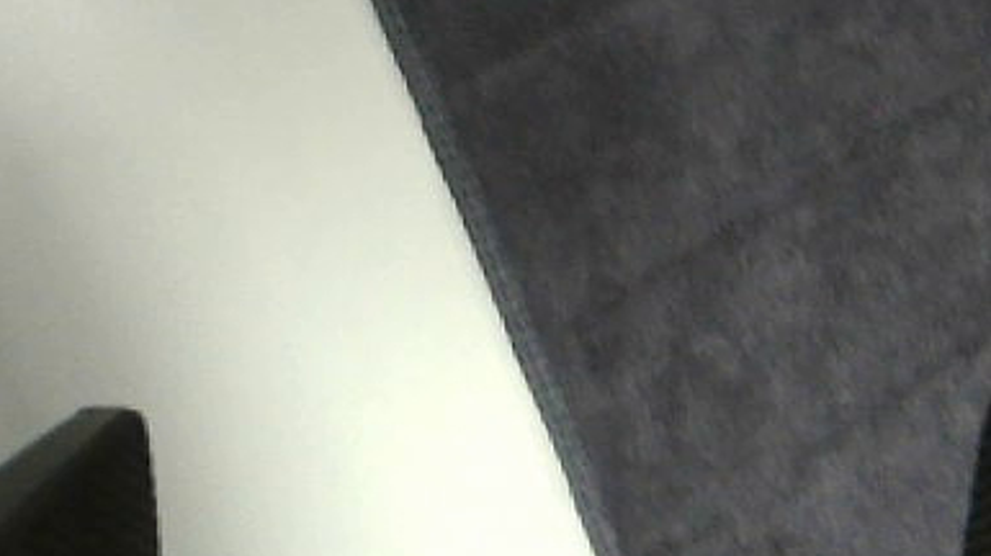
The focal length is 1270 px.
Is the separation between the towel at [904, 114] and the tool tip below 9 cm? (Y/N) N
